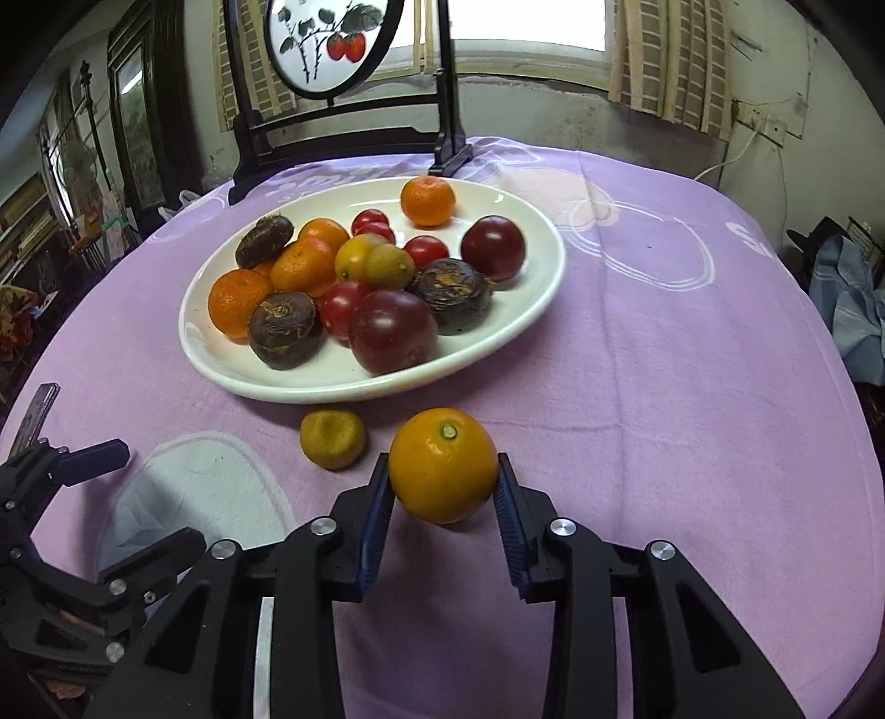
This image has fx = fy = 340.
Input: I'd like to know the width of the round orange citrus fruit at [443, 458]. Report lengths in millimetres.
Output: Roughly 35 millimeters.
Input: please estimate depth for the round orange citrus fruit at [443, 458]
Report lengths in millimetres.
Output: Roughly 95 millimeters.
